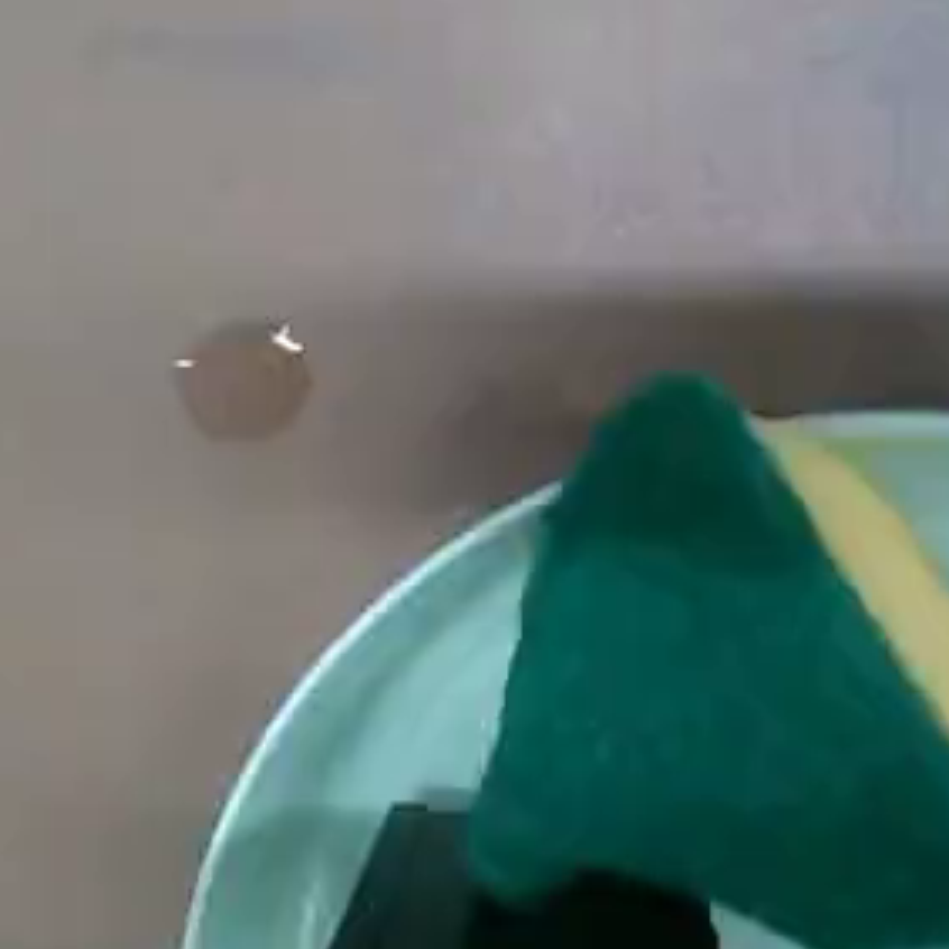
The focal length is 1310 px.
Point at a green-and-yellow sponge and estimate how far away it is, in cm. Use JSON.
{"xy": [735, 688], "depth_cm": 13.1}
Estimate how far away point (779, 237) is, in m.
0.16
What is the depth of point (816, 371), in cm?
16.3
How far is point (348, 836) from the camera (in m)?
0.17
